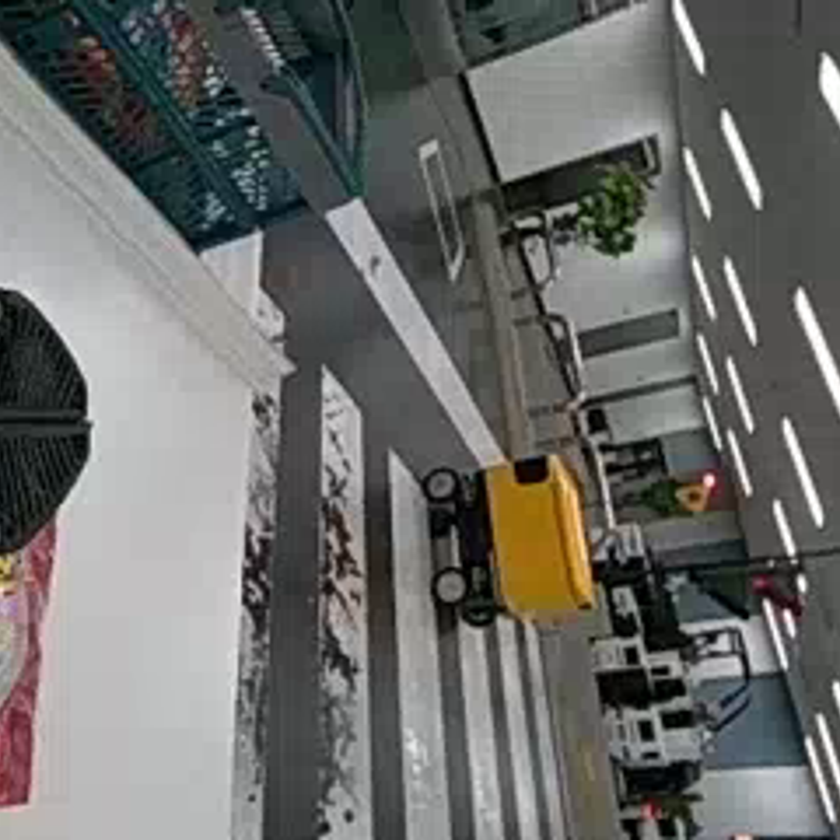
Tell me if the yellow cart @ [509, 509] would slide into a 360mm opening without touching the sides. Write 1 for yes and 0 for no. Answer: 0
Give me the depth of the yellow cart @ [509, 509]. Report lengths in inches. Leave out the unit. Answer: 145.4
